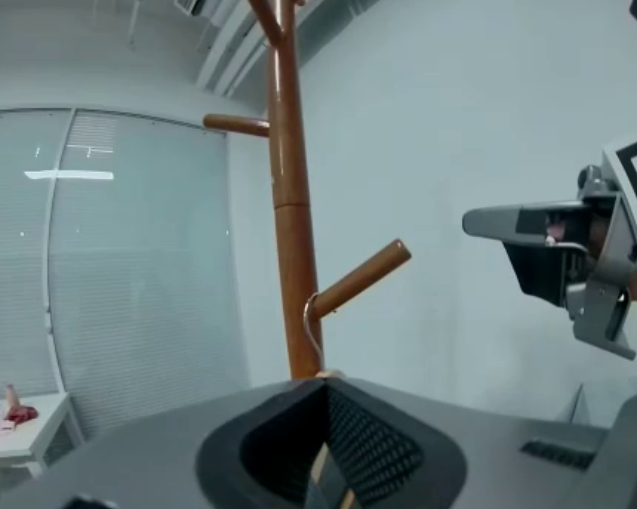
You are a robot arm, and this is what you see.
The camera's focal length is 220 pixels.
Range to point (356,111)?
[A] 344.5cm [B] 182.6cm [C] 96.8cm [D] 51.3cm
Answer: C
what is distance of point (129,344) to the camera
[A] 86.0cm [B] 151.5cm [C] 267.2cm [D] 48.8cm
Answer: A
When you look at this picture and think about how far things are from the camera, which would you say is nearer, point (507,370) or point (150,150)?
[A] point (150,150) [B] point (507,370)
Answer: B
Depth to point (132,216), please.
[A] 57.0cm [B] 97.8cm [C] 167.6cm
Answer: B
